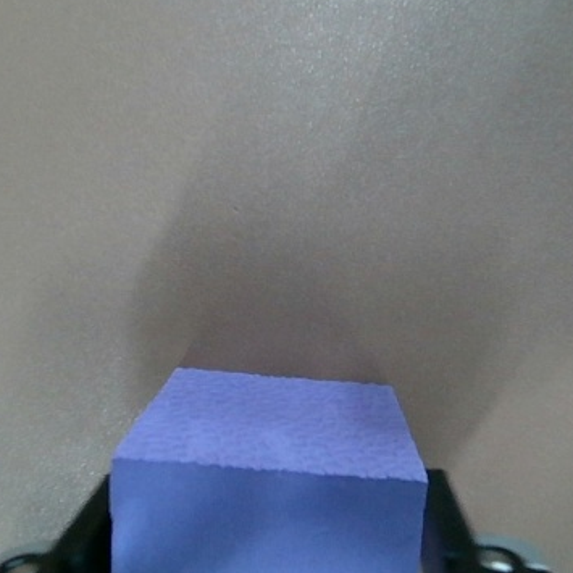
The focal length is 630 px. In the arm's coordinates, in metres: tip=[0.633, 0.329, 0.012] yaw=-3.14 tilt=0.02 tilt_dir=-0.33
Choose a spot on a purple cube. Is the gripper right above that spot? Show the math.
Purple cube: at (263, 514)
Where the gripper would land: (275, 493)
Offset right in the image: about 0.002 m
Offset up in the image: about 0.019 m (as if seen from straight overhead; perspective puts the point's pixel below the landing spot)
Image right, in the arm's axes = (cos(yaw), sin(yaw)) = (cos(-3.14), sin(-3.14)) = (-1.000, -0.002)
Image up, in the arm's axes = (-sin(yaw), cos(yaw)) = (0.002, -1.000)
Move = offset right * image right + offset up * image up = 0.002 * (-1.000, -0.002) + 0.019 * (0.002, -1.000) = (-0.002, -0.019) m
Target = tip + move = (0.633, 0.329) + (-0.002, -0.019) = (0.631, 0.310) m
Length of the move = sqrt((-0.002)^2 + (-0.019)^2) = 0.019 m
Lined up (within 0.02 m)? 0.019 < 0.02, so yes
